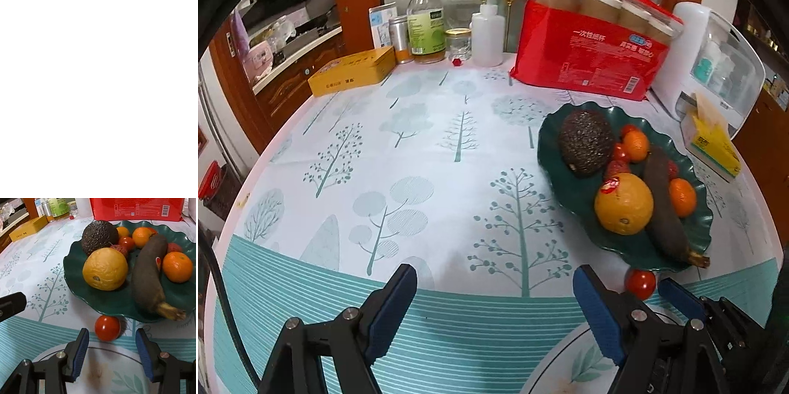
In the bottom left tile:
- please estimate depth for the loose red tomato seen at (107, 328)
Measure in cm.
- 11.6 cm.
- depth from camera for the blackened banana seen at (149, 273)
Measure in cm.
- 13.1 cm.
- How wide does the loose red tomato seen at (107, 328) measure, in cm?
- 2.6 cm.
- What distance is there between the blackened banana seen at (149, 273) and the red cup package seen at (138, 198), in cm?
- 26.8 cm.
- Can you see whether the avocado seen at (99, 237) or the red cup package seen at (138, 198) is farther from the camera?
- The red cup package.
